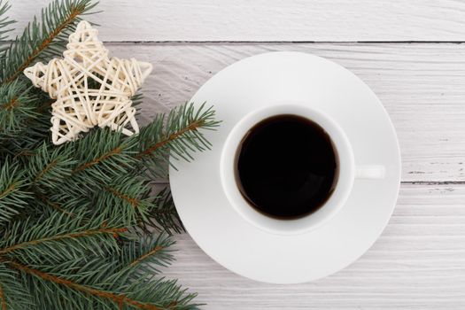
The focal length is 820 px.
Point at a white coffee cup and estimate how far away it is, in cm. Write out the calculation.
Location: (340, 182)
Opposite edges: (220, 168), (383, 174)
Size in the image = sqrt((383 - 220)^2 + (174 - 168)^2) = 163 px
True size ≈ 10.7 cm
Distance from the camera = focal length * true size / size in the image = 820 * 10.7 / 163 = 53.8 cm
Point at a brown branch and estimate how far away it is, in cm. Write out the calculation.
Location: (170, 138)
Opposite edges: (135, 157), (202, 121)
Size in the image = sqrt((202 - 135)^2 + (157 - 121)^2) = 76 px
True size ≈ 4.6 cm
Distance from the camera = focal length * true size / size in the image = 820 * 4.6 / 76 = 49.6 cm
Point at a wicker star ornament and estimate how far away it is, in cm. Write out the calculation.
Location: (89, 87)
Opposite edges: (39, 62), (135, 112)
Size in the image = sqrt((135 - 39)^2 + (112 - 62)^2) = 108 px
True size ≈ 6.7 cm
Distance from the camera = focal length * true size / size in the image = 820 * 6.7 / 108 = 50.9 cm
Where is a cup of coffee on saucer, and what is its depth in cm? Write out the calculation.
Location: (289, 168)
Opposite edges: (251, 278), (328, 60)
Size in the image = sqrt((328 - 251)^2 + (278 - 60)^2) = 231 px
True size ≈ 15.8 cm
Distance from the camera = focal length * true size / size in the image = 820 * 15.8 / 231 = 56.1 cm
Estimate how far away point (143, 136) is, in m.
0.524
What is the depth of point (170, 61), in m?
0.595
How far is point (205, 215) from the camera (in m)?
0.567
